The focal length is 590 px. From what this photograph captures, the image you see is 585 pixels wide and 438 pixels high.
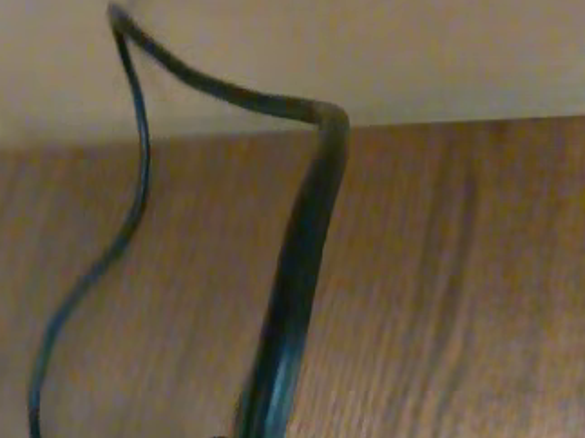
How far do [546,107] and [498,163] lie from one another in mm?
29

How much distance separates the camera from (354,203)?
0.892ft

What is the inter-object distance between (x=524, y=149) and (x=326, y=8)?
0.10 m

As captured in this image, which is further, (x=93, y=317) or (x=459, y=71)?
(x=93, y=317)

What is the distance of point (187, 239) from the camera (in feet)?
1.02

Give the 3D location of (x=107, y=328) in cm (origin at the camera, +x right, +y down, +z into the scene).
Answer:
(-10.0, 5.9, 30.9)

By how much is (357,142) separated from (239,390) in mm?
128

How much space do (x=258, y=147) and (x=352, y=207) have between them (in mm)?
71

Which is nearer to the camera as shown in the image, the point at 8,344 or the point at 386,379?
the point at 386,379

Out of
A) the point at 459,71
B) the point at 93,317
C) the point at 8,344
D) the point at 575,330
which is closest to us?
the point at 575,330

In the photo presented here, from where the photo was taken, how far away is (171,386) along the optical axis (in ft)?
0.90

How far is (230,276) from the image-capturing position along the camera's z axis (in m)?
0.29

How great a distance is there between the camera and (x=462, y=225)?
9.59 inches

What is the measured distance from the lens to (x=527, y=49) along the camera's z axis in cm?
22.6

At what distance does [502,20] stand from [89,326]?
0.814 ft

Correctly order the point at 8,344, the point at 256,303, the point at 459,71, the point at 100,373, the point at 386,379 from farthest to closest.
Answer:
the point at 8,344 > the point at 100,373 > the point at 256,303 > the point at 459,71 > the point at 386,379

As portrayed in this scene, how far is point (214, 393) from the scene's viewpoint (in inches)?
10.28

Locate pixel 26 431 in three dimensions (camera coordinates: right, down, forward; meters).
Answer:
(-0.145, 0.116, 0.303)

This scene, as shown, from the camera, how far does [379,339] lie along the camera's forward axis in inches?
9.37

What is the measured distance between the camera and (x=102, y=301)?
31.9 cm

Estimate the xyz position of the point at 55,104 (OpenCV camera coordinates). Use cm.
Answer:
(-15.9, -7.7, 38.6)

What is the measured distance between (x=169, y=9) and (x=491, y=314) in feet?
0.62
